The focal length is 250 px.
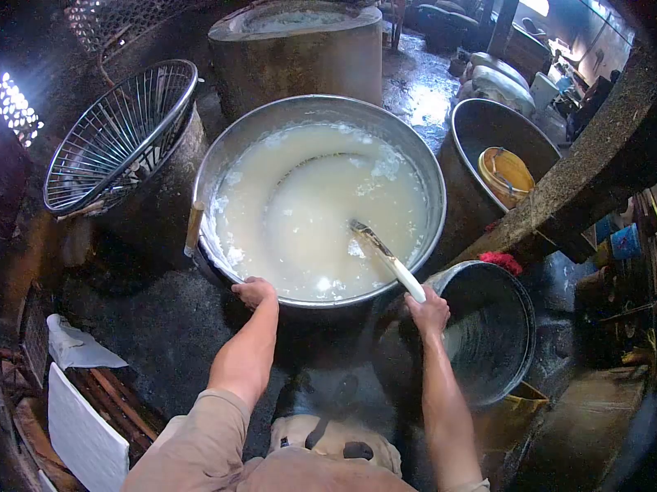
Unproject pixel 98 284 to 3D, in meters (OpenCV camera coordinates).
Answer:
(-1.210, 0.202, 0.909)

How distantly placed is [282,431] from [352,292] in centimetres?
43.7

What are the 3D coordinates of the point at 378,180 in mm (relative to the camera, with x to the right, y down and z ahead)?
(179, -236, 878)

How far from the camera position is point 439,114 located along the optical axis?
1.949m

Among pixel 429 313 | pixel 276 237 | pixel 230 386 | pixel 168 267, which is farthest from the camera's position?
pixel 168 267

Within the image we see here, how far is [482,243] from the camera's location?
0.830 metres

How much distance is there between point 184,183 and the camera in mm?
901

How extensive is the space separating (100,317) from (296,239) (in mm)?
1243

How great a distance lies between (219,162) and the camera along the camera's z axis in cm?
81.4

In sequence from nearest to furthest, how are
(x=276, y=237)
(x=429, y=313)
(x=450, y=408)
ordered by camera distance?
(x=450, y=408) → (x=429, y=313) → (x=276, y=237)

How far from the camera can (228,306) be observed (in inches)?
54.41

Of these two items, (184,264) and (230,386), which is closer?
(230,386)

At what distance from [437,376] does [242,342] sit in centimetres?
34.3

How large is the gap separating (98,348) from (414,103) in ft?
9.901

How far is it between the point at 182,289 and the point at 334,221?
40.36 inches

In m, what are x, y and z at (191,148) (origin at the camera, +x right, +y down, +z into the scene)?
(-0.550, -0.400, 0.866)

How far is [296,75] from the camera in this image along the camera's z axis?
3.722 ft

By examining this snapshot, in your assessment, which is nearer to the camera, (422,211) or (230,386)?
(230,386)

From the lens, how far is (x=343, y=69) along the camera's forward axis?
131.6 centimetres

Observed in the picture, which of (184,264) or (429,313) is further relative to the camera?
(184,264)

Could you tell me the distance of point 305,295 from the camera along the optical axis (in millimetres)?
730

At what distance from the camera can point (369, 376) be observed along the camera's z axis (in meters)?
1.156

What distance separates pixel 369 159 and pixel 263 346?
2.530 feet
